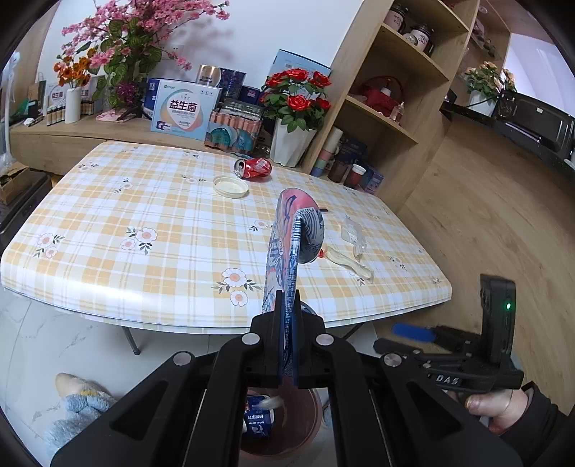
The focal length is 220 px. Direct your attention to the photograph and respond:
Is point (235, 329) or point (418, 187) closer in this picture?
point (235, 329)

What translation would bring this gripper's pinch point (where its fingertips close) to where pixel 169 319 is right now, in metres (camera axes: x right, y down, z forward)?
(-0.158, 0.075, 0.127)

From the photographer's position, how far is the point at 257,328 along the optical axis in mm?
87

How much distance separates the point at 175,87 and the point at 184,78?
304 mm

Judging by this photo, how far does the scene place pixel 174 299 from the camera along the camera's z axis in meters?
0.271

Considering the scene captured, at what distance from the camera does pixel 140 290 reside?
0.833 feet

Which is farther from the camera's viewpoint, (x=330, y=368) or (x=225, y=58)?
(x=225, y=58)

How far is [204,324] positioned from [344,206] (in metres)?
0.600

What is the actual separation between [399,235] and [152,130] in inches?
43.57

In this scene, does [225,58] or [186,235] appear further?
[225,58]

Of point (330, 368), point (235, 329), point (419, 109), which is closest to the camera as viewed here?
point (330, 368)

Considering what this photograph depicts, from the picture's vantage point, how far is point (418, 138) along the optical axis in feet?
2.653

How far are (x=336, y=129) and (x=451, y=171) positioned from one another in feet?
1.805

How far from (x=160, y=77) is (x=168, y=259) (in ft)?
3.710

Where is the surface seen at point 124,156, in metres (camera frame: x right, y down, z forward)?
(-0.469, -0.240, 0.482)

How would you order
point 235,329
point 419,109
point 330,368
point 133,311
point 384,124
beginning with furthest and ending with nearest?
1. point 384,124
2. point 419,109
3. point 235,329
4. point 133,311
5. point 330,368

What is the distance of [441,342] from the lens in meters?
0.200

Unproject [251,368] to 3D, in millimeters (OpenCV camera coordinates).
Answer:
(-12, 44, 66)

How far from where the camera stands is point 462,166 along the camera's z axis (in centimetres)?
68.2

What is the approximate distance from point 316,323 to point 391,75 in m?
1.313

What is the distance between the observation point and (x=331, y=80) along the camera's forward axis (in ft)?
2.640

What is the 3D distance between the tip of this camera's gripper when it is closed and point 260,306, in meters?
0.205

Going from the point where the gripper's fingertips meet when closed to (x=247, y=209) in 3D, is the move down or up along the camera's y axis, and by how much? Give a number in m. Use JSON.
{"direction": "up", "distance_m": 0.102}

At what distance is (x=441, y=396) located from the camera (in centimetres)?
4.1

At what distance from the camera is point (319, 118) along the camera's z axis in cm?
76.7

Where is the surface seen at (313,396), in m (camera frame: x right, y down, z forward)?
(0.068, 0.381, 0.433)

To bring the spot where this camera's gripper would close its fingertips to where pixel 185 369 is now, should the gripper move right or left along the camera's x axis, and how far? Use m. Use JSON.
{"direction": "left", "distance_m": 0.032}
